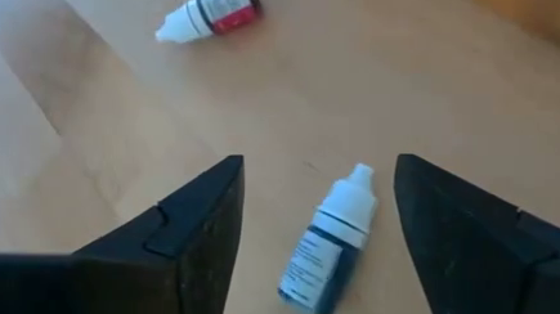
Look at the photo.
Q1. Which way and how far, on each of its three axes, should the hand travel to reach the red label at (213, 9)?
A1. Left 35 millimeters / up 32 millimeters / forward 84 millimeters.

